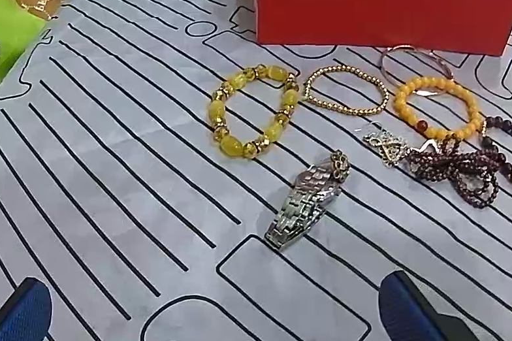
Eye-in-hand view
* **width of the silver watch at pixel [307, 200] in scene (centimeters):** 2.3
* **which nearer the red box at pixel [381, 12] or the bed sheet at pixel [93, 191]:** bed sheet
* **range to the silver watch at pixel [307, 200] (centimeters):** 20.3
